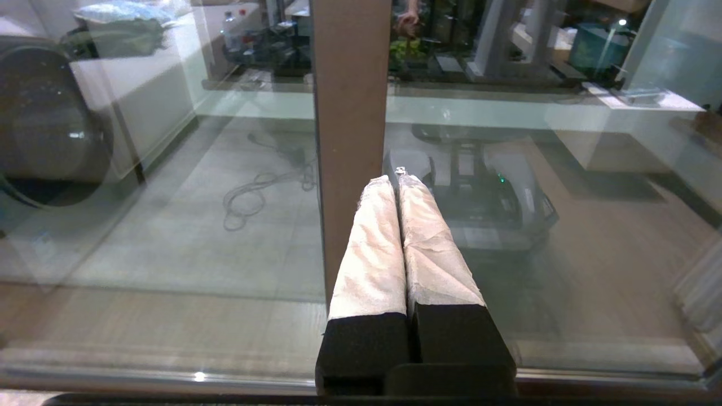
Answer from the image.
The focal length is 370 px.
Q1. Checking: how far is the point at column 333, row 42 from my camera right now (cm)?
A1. Estimated at 22.3 centimetres.

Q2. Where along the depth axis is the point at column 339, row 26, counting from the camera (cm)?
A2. It's roughly 21.8 centimetres from the lens.

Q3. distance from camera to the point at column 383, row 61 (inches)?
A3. It's 9.0 inches away.

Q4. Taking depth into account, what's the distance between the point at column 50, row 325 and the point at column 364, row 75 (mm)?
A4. approx 721 millimetres

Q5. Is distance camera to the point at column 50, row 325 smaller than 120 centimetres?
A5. Yes

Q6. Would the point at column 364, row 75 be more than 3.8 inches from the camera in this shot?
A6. Yes

